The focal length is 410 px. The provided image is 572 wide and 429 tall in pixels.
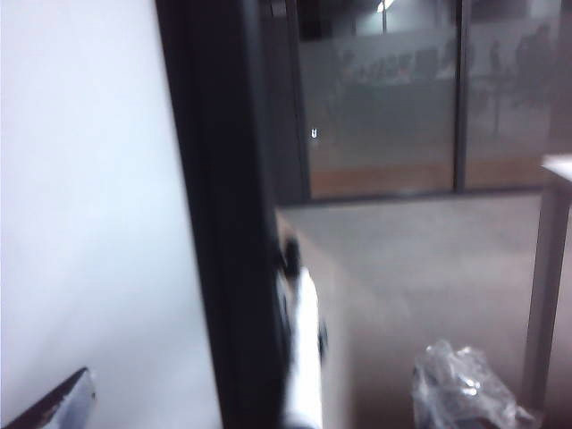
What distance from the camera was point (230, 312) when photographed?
0.18 meters

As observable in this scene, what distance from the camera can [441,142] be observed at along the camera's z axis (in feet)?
8.95

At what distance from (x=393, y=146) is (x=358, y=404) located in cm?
186.6

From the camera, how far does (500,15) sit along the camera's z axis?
2445mm

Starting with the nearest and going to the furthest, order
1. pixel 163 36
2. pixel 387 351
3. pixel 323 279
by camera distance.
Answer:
pixel 163 36
pixel 387 351
pixel 323 279

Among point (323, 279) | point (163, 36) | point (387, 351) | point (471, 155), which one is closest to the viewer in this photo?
point (163, 36)

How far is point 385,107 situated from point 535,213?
1133mm

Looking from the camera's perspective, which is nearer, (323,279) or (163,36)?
(163,36)

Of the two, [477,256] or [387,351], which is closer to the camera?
[387,351]

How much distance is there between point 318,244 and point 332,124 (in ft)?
2.88

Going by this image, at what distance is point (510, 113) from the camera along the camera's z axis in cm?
261.6

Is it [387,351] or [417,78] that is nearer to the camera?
[387,351]

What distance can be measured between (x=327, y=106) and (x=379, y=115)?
0.35m

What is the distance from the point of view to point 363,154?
2.80 meters

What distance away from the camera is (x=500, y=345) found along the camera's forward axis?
147.0 cm

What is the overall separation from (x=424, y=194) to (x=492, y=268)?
99.3 centimetres

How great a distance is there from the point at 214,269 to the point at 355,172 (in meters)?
2.74

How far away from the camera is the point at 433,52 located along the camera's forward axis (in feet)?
8.38

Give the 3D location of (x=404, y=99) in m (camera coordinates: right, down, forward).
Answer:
(0.740, -0.742, 2.662)

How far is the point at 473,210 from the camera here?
2.63 m

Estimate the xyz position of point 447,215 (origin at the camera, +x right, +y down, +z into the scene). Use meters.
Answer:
(0.992, 0.016, 2.588)

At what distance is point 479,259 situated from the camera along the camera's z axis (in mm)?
2043

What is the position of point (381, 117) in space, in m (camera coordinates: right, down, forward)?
(0.600, -0.638, 2.713)
